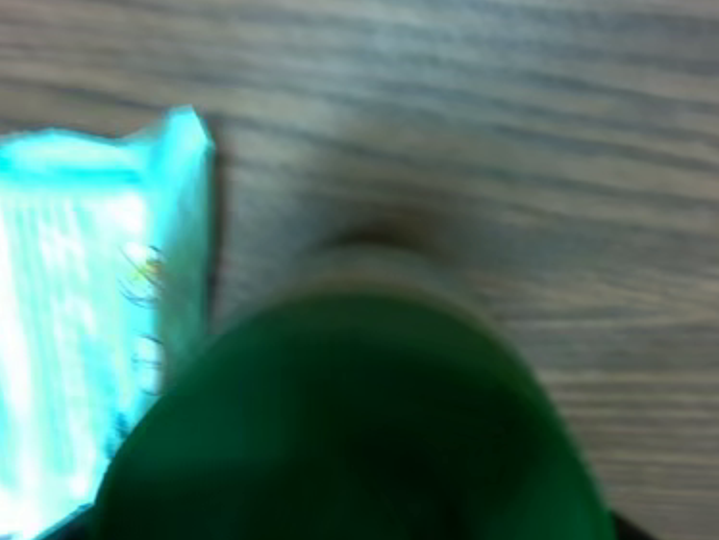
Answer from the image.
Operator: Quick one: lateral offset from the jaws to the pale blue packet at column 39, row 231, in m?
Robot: 0.065m left.
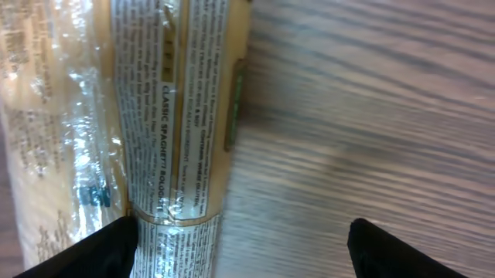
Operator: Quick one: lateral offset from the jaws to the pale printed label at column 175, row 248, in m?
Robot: 0.026m left.
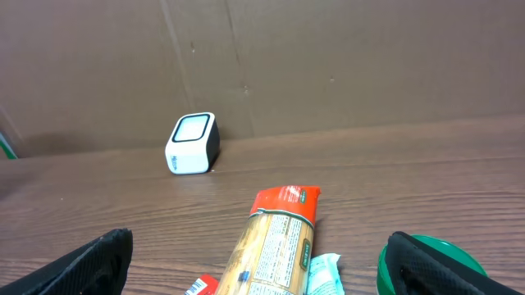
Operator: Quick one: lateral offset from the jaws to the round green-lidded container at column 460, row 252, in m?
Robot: 0.139m right.
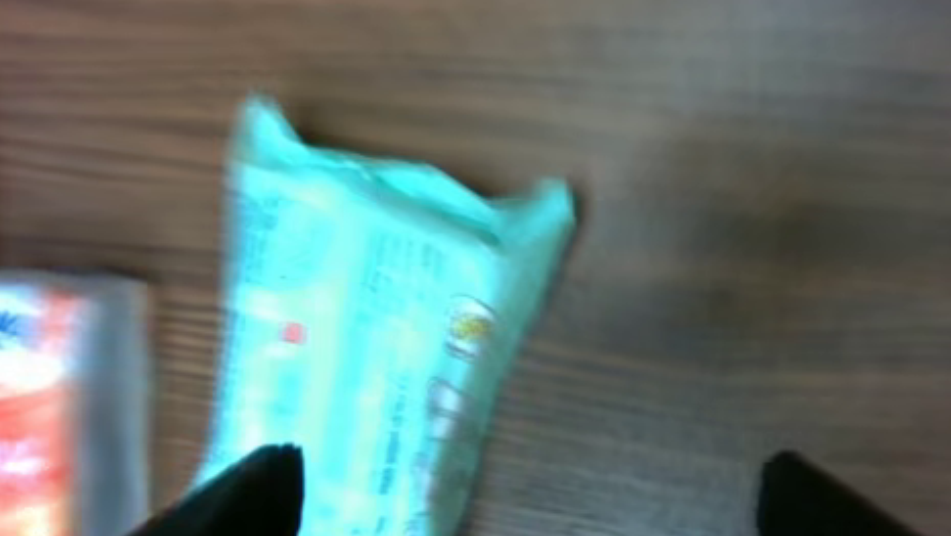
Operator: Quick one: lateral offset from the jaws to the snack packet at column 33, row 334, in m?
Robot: 0.123m left.
